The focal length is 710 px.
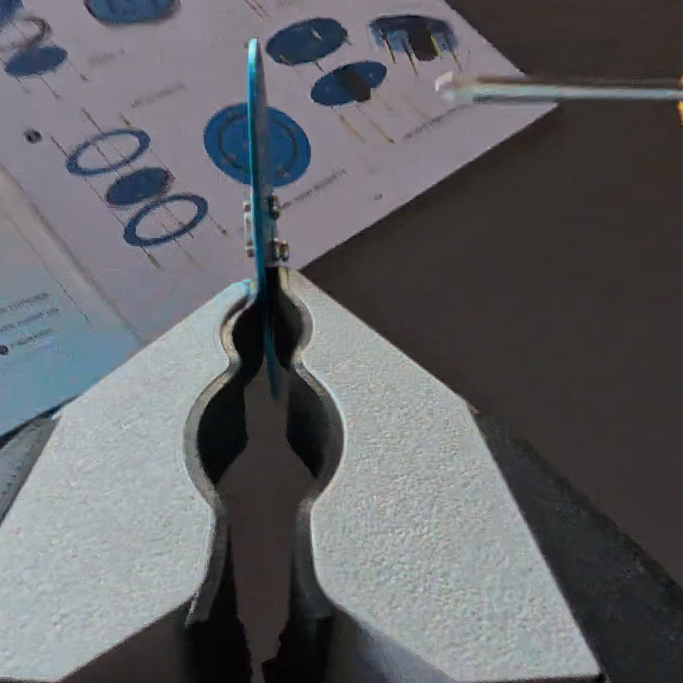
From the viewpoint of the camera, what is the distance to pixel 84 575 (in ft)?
0.235

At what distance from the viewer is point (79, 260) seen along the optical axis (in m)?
0.216

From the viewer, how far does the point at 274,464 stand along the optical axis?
0.675 feet

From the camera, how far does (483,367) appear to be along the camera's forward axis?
24.4 cm

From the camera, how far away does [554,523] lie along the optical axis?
8.2cm

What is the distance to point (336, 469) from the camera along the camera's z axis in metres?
0.088

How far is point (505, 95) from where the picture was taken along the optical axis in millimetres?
186
